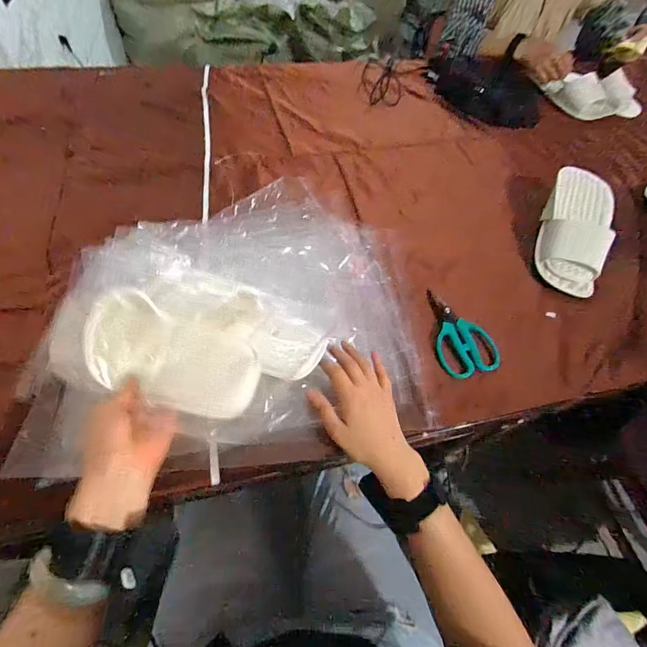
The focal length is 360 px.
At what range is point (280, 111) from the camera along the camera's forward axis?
0.82 m

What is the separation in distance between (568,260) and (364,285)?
34.4cm

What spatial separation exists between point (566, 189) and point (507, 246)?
0.13m

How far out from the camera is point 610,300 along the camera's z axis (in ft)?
1.88

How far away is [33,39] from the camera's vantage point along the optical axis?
1.21m

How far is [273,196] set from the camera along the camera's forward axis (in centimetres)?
60.9

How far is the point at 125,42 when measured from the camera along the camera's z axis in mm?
2043

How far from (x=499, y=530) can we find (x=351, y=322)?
899mm

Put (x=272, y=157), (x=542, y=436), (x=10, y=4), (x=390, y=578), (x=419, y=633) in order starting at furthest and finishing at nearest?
(x=10, y=4), (x=542, y=436), (x=272, y=157), (x=390, y=578), (x=419, y=633)

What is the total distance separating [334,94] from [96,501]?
3.093 feet

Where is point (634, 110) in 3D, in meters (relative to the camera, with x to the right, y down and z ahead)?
(0.794, -0.544, 0.920)

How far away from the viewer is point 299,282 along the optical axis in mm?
544

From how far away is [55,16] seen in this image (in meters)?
1.41

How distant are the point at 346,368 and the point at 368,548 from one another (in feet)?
1.07

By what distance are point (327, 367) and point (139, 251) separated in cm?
32.8

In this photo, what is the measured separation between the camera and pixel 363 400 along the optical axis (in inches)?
16.34

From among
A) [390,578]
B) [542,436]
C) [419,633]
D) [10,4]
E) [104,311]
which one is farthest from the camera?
[10,4]

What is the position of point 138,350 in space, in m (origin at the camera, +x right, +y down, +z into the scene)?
(-0.200, 0.029, 0.389)

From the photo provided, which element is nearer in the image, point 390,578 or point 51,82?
point 390,578

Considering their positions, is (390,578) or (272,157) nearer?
(390,578)

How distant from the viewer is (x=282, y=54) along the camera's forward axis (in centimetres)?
146.8

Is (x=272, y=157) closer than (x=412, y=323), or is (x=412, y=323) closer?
(x=412, y=323)

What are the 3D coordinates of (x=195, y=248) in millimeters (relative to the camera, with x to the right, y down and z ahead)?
(-200, -116, 561)
